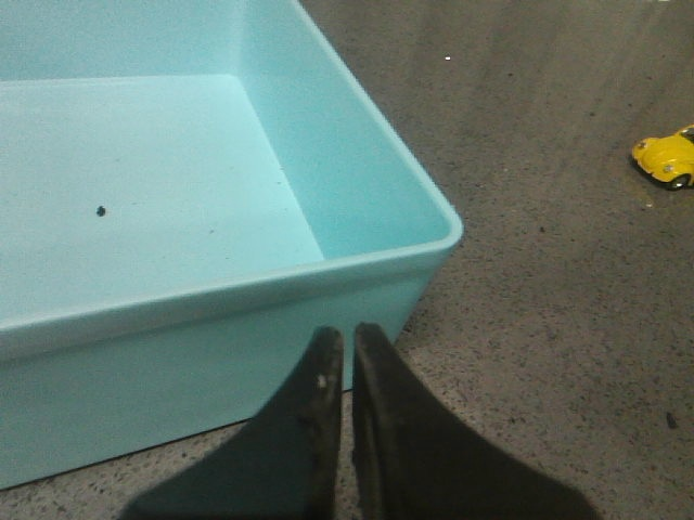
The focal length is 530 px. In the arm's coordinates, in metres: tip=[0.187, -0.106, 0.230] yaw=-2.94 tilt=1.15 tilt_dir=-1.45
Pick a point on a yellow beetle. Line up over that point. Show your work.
Yellow beetle: at (666, 157)
Where the gripper would land: below the image
Offset right in the image ≈ 0.273 m
Offset up in the image ≈ 0.282 m
Image right, in the arm's axes = (cos(yaw), sin(yaw)) = (cos(-2.94), sin(-2.94)) = (-0.980, -0.200)
Image up, in the arm's axes = (-sin(yaw), cos(yaw)) = (0.200, -0.980)
Move = offset right × image right + offset up × image up = 0.273 × (-0.980, -0.200) + 0.282 × (0.200, -0.980) = (-0.211, -0.331) m
Target = tip + move = (0.187, -0.106) + (-0.211, -0.331) = (-0.024, -0.437) m
Length of the move = √((-0.211)² + (-0.331)²) = 0.393 m
Lined up before moving (within 0.02 m)? 0.393 ≥ 0.02, so no
